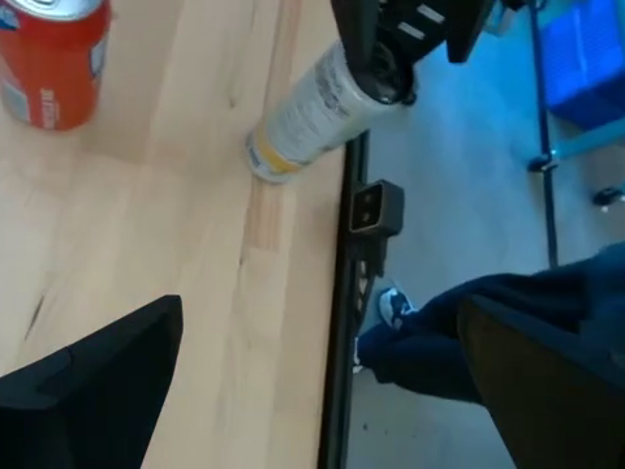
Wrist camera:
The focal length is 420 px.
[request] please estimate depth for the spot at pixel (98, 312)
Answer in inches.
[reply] 11.4
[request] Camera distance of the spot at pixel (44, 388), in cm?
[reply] 5.8
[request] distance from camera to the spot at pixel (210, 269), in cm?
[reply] 34.0
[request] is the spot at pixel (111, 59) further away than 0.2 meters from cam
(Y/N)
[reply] Y
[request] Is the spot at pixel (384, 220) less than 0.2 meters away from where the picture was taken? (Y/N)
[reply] N
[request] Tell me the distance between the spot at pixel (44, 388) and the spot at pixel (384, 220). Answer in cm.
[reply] 33.6
